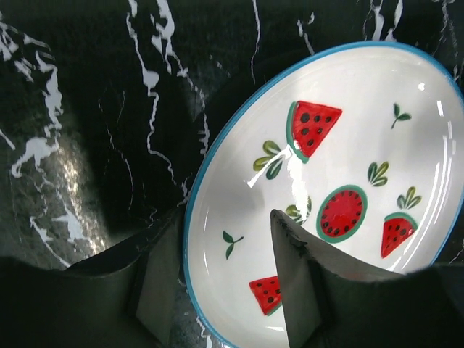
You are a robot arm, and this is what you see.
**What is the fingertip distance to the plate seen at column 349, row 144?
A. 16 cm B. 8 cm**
B. 8 cm

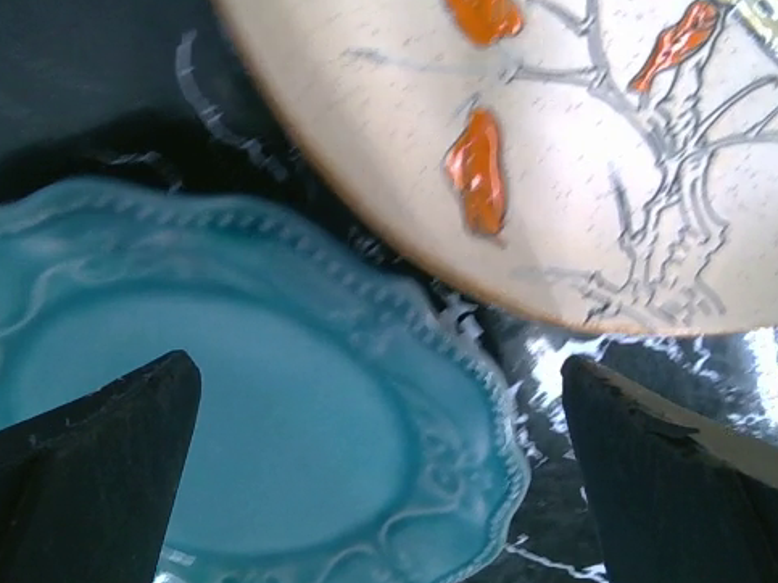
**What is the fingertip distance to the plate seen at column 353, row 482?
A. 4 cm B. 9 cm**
B. 9 cm

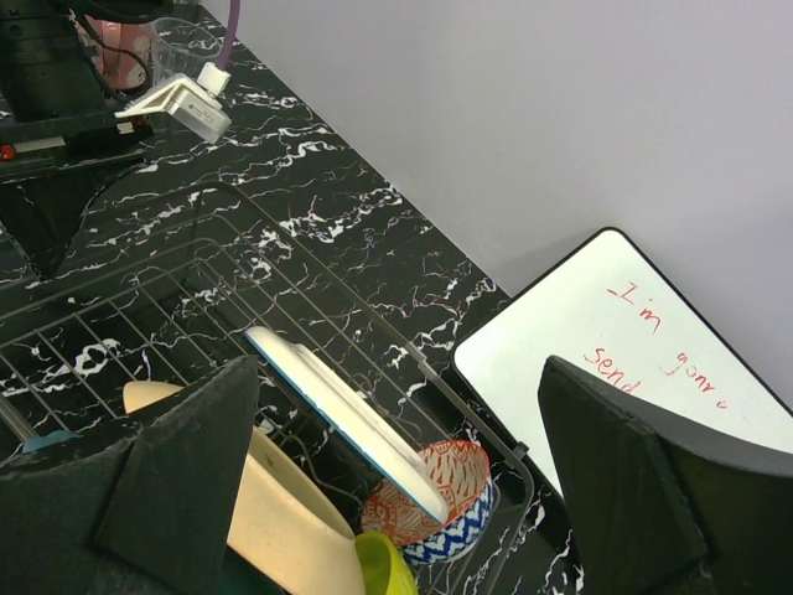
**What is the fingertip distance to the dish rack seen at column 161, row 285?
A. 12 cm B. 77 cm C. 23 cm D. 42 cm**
D. 42 cm

